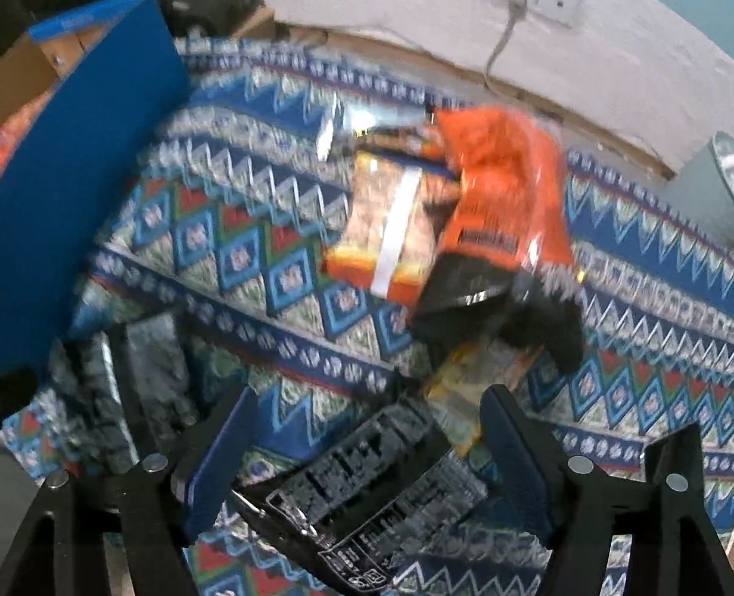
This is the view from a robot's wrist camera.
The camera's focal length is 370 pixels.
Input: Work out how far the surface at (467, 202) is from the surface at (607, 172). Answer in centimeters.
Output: 16.5 centimeters
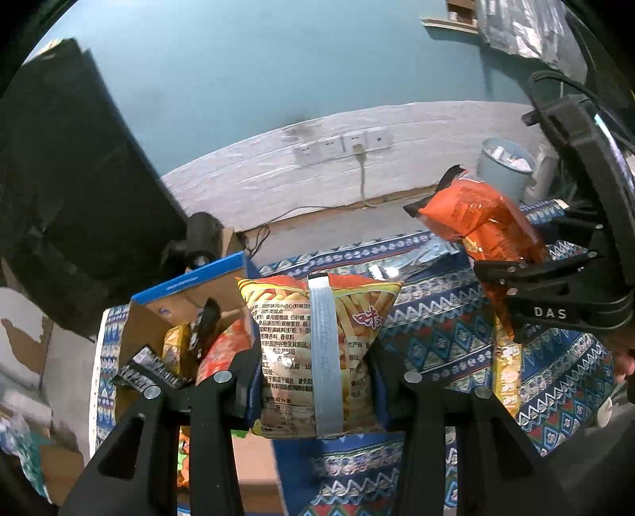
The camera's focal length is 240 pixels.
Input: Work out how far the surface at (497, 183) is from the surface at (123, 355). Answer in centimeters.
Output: 110.8 centimeters
